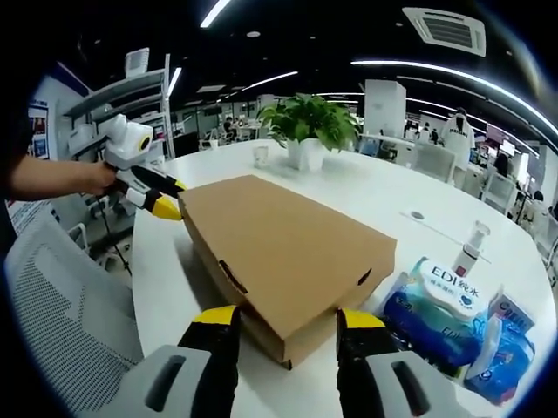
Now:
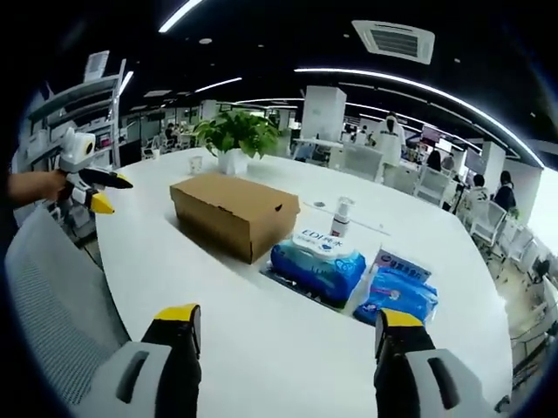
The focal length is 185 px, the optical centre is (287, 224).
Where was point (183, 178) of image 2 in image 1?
[247, 170]
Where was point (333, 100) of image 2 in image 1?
[394, 95]
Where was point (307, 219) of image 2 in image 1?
[408, 237]
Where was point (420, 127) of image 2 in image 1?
[482, 126]
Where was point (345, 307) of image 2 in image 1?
[460, 375]
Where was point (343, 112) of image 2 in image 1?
[404, 108]
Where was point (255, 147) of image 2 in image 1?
[334, 138]
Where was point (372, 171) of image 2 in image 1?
[446, 174]
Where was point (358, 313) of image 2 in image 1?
[472, 381]
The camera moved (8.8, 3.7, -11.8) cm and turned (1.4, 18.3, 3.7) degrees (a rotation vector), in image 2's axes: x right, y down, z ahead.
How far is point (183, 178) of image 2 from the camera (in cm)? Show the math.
Match in image 1: (247, 170)
Lens distortion: too large to triangulate
Depth by eye ≈ 73.6 cm
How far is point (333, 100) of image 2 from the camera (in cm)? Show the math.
Match in image 1: (394, 95)
Lens distortion: too large to triangulate
Depth by eye ≈ 437.9 cm
